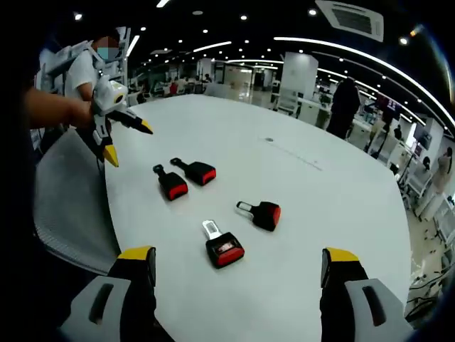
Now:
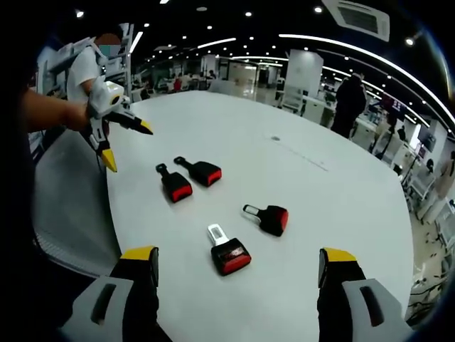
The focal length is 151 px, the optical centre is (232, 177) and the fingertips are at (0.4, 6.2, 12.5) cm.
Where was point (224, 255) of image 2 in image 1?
[218, 248]
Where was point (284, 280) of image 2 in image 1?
[277, 273]
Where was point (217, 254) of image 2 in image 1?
[211, 248]
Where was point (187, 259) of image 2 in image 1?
[183, 254]
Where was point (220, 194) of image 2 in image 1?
[214, 192]
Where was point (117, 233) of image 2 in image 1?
[116, 231]
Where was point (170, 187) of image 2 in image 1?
[167, 186]
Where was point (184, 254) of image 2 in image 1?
[180, 249]
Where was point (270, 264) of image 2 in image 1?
[263, 258]
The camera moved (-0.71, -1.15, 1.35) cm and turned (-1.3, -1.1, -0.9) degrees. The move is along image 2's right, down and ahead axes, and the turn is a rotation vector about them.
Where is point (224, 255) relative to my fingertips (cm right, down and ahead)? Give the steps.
In image 1: (218, 248)
Lens distortion: too large to triangulate
Estimated depth ≈ 20.3 cm
Right of the camera ≈ -1.1 cm
Down from the camera ≈ 11.6 cm
From the fingertips = (right, down, depth) - fingertips = (-1.1, 11.6, 20.3) - (0.4, 6.2, 12.5) = (-1.5, 5.4, 7.8) cm
Would closing now pinch that exact spot? no
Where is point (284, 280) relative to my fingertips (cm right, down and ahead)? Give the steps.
In image 1: (277, 273)
Lens distortion: too large to triangulate
Estimated depth ≈ 19.5 cm
Right of the camera ≈ 8.4 cm
Down from the camera ≈ 16.9 cm
From the fingertips = (right, down, depth) - fingertips = (8.4, 16.9, 19.5) - (0.4, 6.2, 12.5) = (8.0, 10.7, 7.0) cm
Would closing now pinch that exact spot? no
